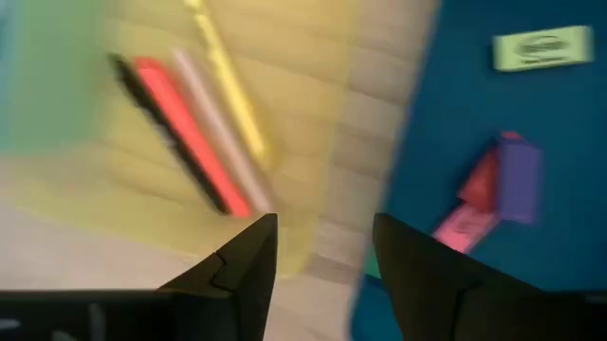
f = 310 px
**Question:** To point the jaws dead-on at the black pen seen at (142, 98), how much should they move horizontally and vertically in the tool frame?
**Answer:** left by 13.0 centimeters, up by 2.7 centimeters

**Question:** how much the gripper must go left-right, up-down and front-back for touching the green eraser seen at (560, 46)?
**Answer:** right by 14.2 centimeters, up by 6.1 centimeters, forward by 10.0 centimeters

**Question:** Is 7 centimeters more than the distance from the fingertips to the pink eraser seen at (469, 223)? Write 1 for yes and 0 for no.
**Answer:** 0

